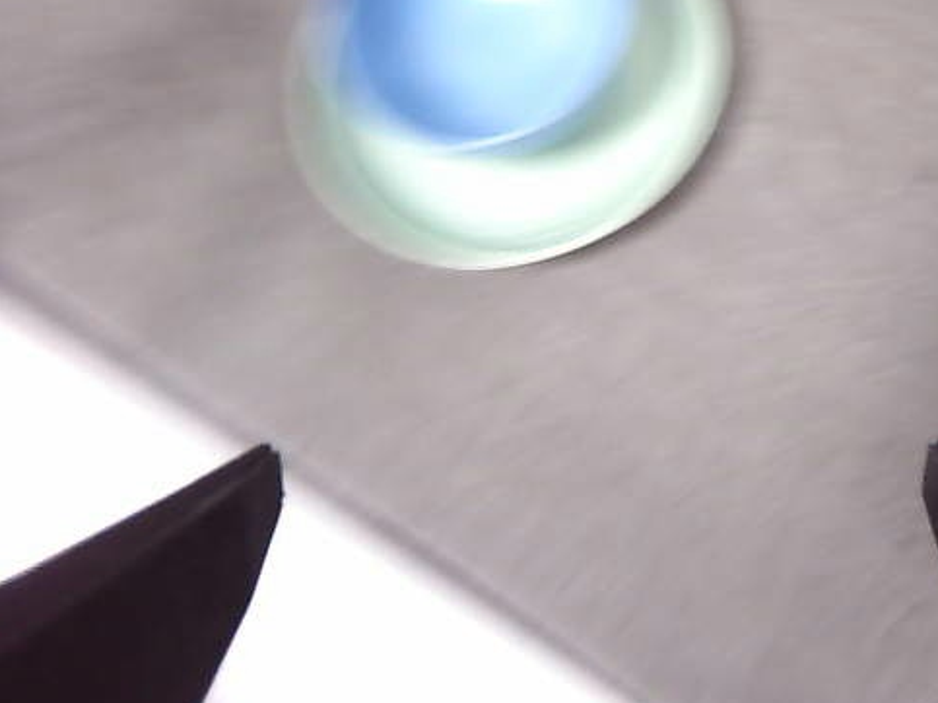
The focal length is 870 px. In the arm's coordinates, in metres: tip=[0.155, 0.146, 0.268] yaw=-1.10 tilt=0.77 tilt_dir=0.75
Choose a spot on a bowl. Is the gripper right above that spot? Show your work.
Bowl: at (486, 2)
Going straight down, the gripper lands at: (761, 549)
Gap right in the picture ≈ -0.115 m
Gap up in the picture ≈ 0.253 m
Picture right, in the arm's axes = (cos(yaw), sin(yaw)) = (cos(-1.10), sin(-1.10)) = (0.454, -0.891)
Picture up, in the arm's axes = (-sin(yaw), cos(yaw)) = (0.891, 0.454)
Move = gap right * picture right + gap up * picture up = -0.115 * (0.454, -0.891) + 0.253 * (0.891, 0.454) = (0.173, 0.217) m
Goal = tip + move = (0.155, 0.146) + (0.173, 0.217) = (0.328, 0.363) m
Distance to move = sqrt(0.173^2 + 0.217^2) = 0.278 m
Lined up (within 0.02 m)? 0.278 >= 0.02, so no
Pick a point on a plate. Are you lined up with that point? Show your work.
Plate: at (550, 187)
Going straight down, the gripper lands at: (761, 549)
Gap right in the picture ≈ -0.087 m
Gap up in the picture ≈ 0.160 m
Picture right, in the arm's axes = (cos(yaw), sin(yaw)) = (cos(-1.10), sin(-1.10)) = (0.454, -0.891)
Picture up, in the arm's axes = (-sin(yaw), cos(yaw)) = (0.891, 0.454)
Move = gap right * picture right + gap up * picture up = -0.087 * (0.454, -0.891) + 0.160 * (0.891, 0.454) = (0.103, 0.150) m
Goal = tip + move = (0.155, 0.146) + (0.103, 0.150) = (0.258, 0.296) m
Distance to move = sqrt(0.103^2 + 0.150^2) = 0.182 m
Lined up (within 0.02 m)? 0.182 >= 0.02, so no
